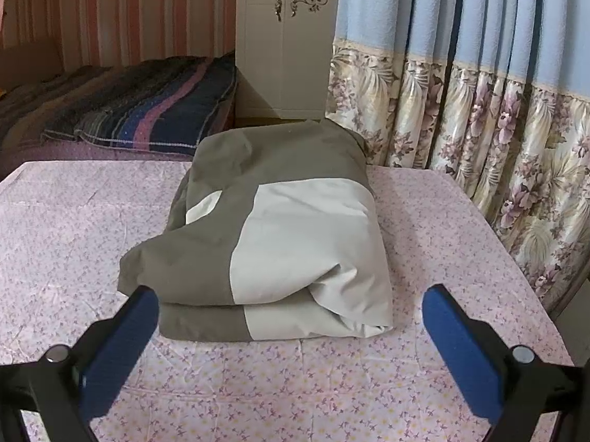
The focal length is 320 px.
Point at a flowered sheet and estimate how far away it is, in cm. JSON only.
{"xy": [288, 424], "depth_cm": 22.7}
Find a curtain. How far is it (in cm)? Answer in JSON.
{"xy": [472, 84], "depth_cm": 55.5}
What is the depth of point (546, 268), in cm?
64.5
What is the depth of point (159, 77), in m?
2.213
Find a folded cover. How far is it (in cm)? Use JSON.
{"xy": [283, 246], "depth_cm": 28.2}
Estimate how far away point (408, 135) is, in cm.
62.3
